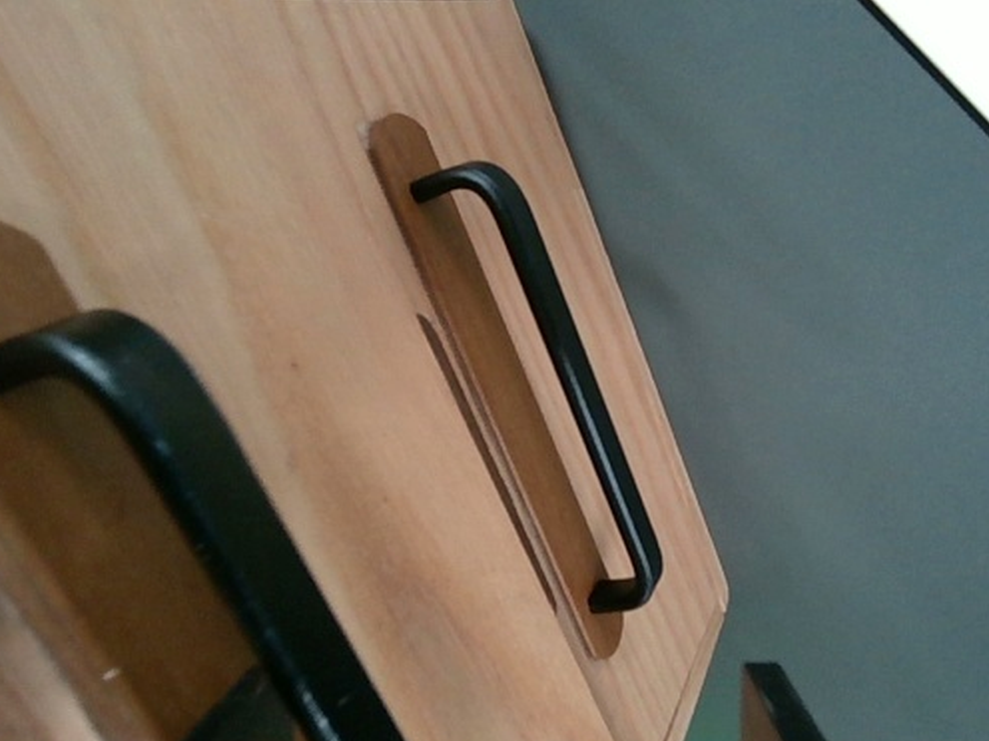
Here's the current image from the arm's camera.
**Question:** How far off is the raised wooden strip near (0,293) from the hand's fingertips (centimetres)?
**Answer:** 11.2 centimeters

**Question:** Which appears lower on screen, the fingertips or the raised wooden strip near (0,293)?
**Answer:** the fingertips

